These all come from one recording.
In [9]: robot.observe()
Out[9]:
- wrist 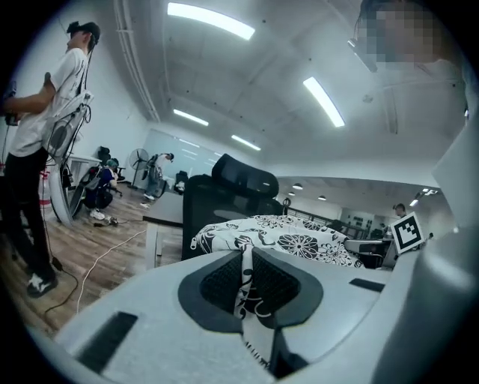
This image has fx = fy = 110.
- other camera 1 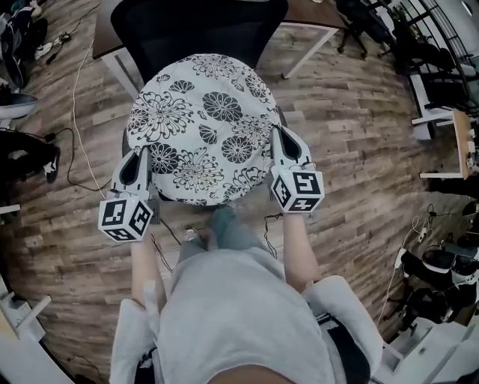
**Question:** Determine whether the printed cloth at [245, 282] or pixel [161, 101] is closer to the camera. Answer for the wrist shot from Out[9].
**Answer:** The printed cloth at [245, 282].

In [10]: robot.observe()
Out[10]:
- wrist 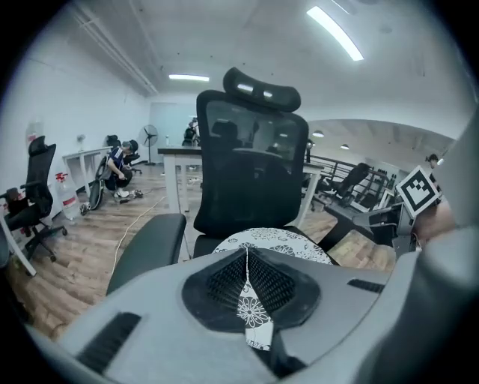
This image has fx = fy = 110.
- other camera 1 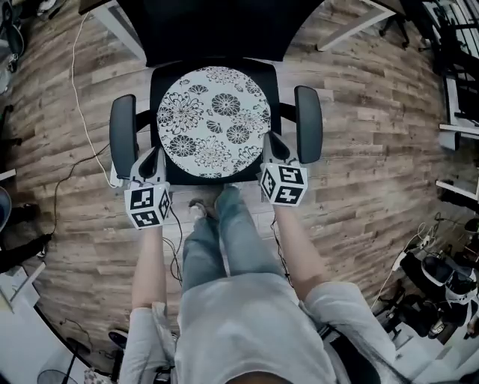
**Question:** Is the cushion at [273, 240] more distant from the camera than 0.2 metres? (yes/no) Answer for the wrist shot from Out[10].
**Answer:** Yes.

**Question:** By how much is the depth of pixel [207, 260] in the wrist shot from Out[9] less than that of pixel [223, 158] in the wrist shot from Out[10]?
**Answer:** 0.31 metres.

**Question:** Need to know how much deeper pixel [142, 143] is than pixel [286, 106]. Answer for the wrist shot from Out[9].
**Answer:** 0.65 metres.

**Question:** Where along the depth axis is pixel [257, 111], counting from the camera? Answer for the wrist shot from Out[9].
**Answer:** 3.26 metres.

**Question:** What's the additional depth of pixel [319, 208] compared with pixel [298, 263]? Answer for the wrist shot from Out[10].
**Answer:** 1.75 metres.

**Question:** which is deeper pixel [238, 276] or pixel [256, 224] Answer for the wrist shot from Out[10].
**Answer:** Pixel [256, 224].

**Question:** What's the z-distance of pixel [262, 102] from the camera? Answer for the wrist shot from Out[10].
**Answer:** 0.40 metres.

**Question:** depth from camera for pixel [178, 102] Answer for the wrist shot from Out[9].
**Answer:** 3.32 metres.

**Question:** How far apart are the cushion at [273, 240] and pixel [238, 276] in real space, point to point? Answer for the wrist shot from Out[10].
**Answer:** 0.34 metres.

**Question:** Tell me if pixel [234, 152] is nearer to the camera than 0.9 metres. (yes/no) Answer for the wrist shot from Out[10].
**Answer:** Yes.

